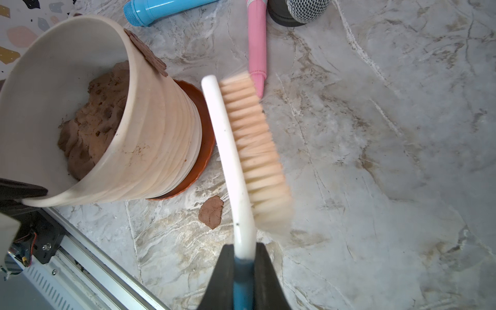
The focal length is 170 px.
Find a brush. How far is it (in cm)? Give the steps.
Location: (255, 183)
Edge pixels: (228, 192), (286, 184)
Size in the image = √((286 − 228)² + (192 − 184)²) = 59 px
Actual size ≈ 3.1 cm
Depth = focal length × actual size ÷ size in the image = 170 × 3.1 ÷ 59 = 8.9 cm
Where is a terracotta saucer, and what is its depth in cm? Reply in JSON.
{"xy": [205, 156], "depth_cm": 29.1}
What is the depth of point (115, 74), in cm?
25.7
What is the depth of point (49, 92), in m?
0.237
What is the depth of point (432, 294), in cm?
21.7
